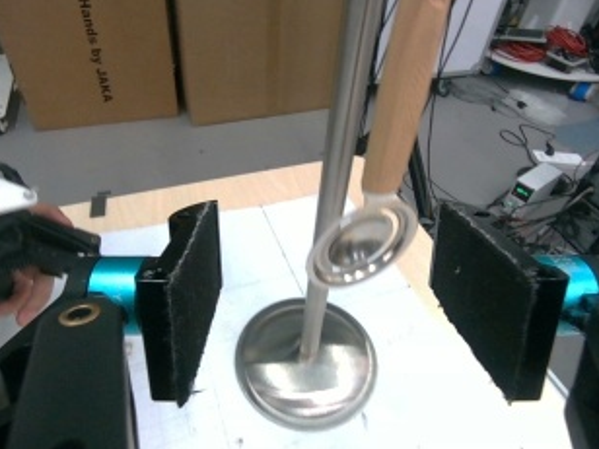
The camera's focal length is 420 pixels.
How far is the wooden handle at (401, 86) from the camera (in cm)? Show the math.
Real size ≈ 2.0 cm
Endpoints: (381, 82), (427, 92)
Size in pixels = sqrt((427 - 381)^2 + (92 - 82)^2) = 47 px
Depth = focal length * real size / size in pixels = 420 * 2.0 / 47 = 17.9 cm
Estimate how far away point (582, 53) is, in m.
2.321
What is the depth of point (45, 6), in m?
1.501
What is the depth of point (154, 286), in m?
0.070
